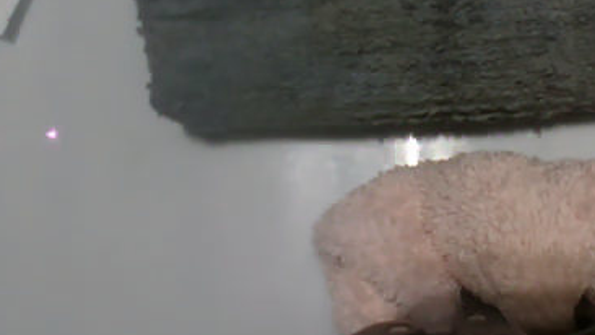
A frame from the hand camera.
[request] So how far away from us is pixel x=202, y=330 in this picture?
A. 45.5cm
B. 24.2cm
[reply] B. 24.2cm
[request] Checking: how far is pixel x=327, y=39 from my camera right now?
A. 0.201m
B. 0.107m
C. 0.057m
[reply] A. 0.201m
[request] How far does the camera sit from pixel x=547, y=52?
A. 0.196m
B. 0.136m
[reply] A. 0.196m
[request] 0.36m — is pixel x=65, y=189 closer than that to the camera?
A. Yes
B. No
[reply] A. Yes
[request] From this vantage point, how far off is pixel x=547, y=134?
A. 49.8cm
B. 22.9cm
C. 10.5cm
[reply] B. 22.9cm
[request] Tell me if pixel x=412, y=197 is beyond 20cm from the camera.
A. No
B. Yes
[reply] A. No
